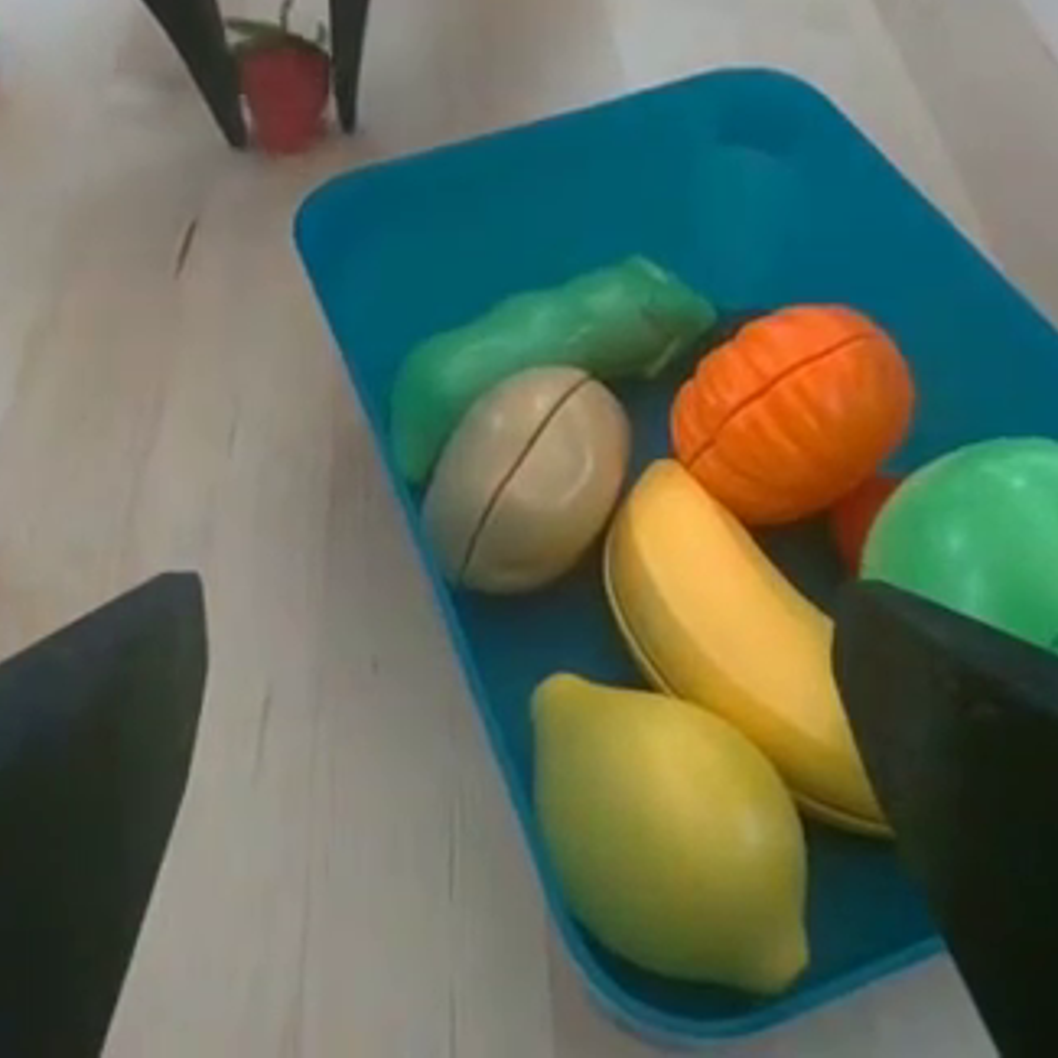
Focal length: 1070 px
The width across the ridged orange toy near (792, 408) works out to 5.0 centimeters.
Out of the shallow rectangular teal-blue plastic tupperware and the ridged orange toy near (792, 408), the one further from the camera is the shallow rectangular teal-blue plastic tupperware.
